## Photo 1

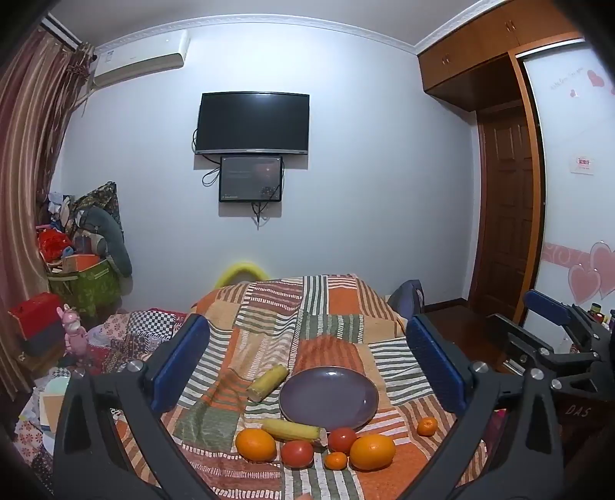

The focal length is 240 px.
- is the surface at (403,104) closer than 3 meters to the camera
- Yes
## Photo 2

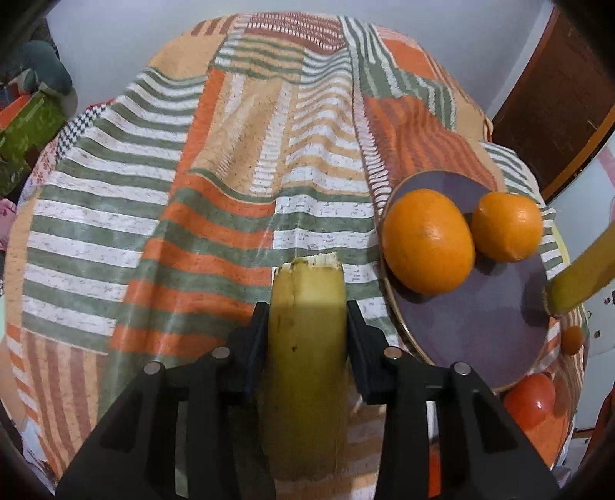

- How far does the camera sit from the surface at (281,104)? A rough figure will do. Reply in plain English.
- The depth of the surface at (281,104) is 0.2 meters.
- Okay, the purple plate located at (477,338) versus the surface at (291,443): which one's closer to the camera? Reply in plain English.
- In this photo, of the purple plate located at (477,338) and the surface at (291,443), the one closer to the camera is the surface at (291,443).
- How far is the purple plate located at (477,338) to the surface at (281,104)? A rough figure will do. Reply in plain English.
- Taking depth into account, the purple plate located at (477,338) and the surface at (281,104) are 0.3 meters apart.
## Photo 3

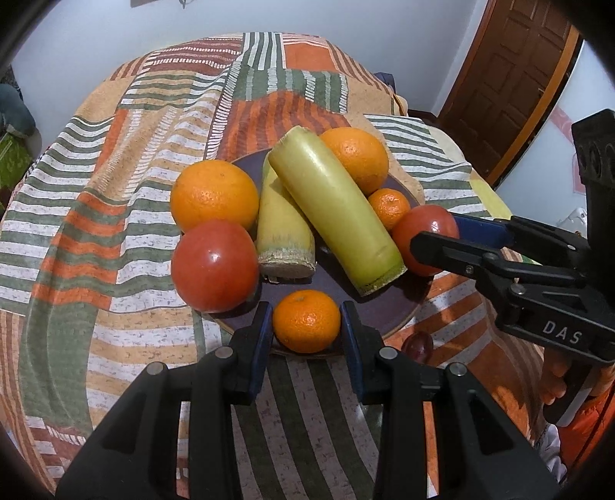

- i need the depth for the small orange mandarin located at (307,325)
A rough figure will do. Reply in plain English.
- The distance between the lens and the small orange mandarin located at (307,325) is 0.1 meters.
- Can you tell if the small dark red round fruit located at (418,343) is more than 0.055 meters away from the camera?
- Yes
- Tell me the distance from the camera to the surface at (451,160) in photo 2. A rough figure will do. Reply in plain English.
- Along the camera's viewing axis, the surface at (451,160) in photo 2 is 0.2 meters out.
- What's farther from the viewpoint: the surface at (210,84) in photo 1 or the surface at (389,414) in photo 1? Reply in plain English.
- Between the surface at (389,414) in photo 1 and the surface at (210,84) in photo 1, the one that lies farther from the camera is the surface at (210,84) in photo 1.
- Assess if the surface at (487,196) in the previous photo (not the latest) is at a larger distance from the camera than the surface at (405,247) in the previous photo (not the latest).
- Yes
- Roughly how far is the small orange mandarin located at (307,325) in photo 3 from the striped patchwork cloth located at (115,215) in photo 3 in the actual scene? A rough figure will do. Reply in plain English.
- The actual distance between the small orange mandarin located at (307,325) in photo 3 and the striped patchwork cloth located at (115,215) in photo 3 is close to 0.2 meters.
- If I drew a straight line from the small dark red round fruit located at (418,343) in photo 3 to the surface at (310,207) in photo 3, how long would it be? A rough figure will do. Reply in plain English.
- The direct distance between the small dark red round fruit located at (418,343) in photo 3 and the surface at (310,207) in photo 3 works out to 0.1 meters.
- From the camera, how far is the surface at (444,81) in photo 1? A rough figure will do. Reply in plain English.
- The distance from the camera to the surface at (444,81) in photo 1 is 1.3 meters.
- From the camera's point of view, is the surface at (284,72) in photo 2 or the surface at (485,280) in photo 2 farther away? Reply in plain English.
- Of the surface at (485,280) in photo 2 and the surface at (284,72) in photo 2, the more remote from the camera is the surface at (284,72) in photo 2.
